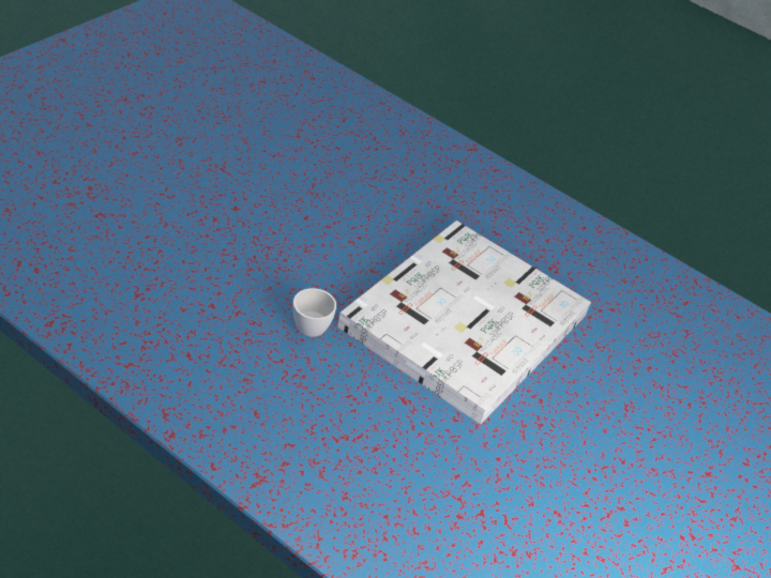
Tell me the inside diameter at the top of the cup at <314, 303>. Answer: Approximately 4 centimeters
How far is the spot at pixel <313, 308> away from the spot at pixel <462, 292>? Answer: Approximately 17 centimeters
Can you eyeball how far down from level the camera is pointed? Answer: Approximately 43°
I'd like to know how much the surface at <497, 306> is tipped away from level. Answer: Approximately 0°
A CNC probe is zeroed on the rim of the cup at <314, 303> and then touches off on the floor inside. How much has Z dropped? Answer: Approximately 3 centimeters
